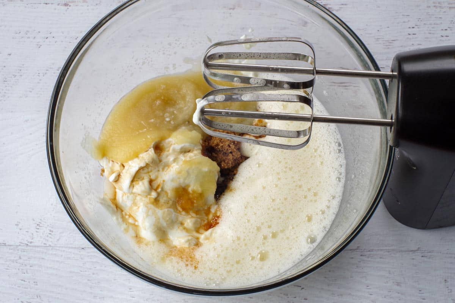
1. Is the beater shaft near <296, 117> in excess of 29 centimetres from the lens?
yes
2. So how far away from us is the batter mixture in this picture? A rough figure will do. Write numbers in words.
forty-seven centimetres
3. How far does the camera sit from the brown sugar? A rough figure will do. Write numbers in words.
forty-nine centimetres
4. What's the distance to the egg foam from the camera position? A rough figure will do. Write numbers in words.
forty-seven centimetres
